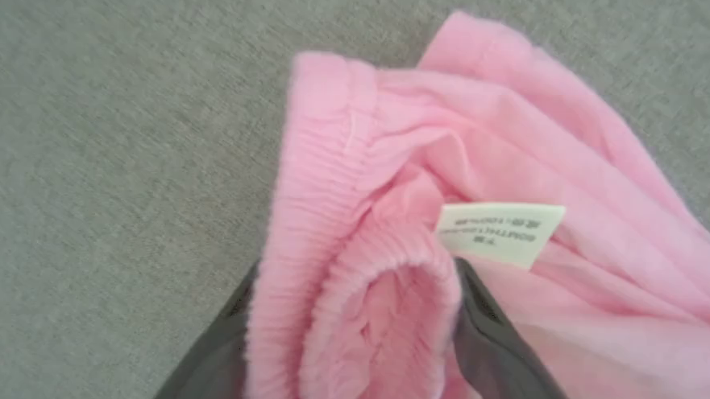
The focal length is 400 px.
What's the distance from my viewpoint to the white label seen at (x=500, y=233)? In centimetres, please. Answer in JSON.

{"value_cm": 10.9}

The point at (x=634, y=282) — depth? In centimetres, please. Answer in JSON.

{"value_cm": 11.1}

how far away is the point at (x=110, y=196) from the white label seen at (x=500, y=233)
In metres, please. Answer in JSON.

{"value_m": 0.122}

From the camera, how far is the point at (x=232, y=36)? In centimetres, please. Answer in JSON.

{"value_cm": 12.0}

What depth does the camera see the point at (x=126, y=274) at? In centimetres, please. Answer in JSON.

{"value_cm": 13.2}

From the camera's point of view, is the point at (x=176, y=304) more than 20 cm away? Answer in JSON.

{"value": false}

